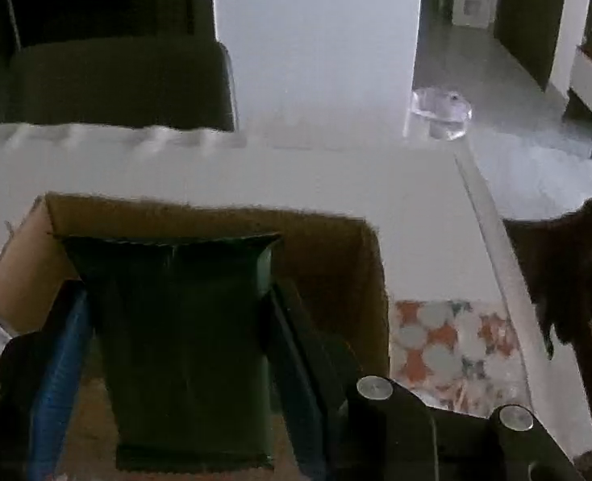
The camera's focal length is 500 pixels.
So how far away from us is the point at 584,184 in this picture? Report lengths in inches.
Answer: 74in
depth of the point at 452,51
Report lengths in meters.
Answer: 2.90m
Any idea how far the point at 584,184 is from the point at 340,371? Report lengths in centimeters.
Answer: 219cm
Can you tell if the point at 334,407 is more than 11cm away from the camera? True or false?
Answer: False
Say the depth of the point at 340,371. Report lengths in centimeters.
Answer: 9cm
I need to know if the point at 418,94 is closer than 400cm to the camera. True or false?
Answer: True
